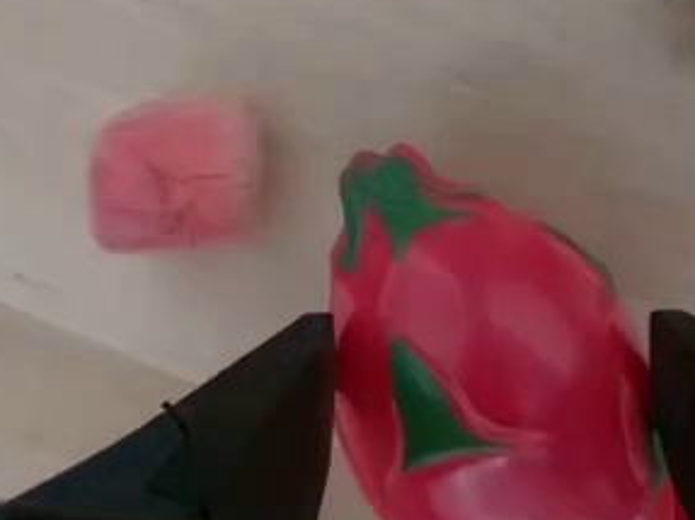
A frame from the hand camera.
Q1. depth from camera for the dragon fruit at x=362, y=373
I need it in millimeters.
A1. 103 millimeters

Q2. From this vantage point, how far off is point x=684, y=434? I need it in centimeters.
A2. 9.1 centimeters

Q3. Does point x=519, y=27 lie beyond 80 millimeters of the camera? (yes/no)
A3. yes

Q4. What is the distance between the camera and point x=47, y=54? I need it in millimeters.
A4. 149 millimeters

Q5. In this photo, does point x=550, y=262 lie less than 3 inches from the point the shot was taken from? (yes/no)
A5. no

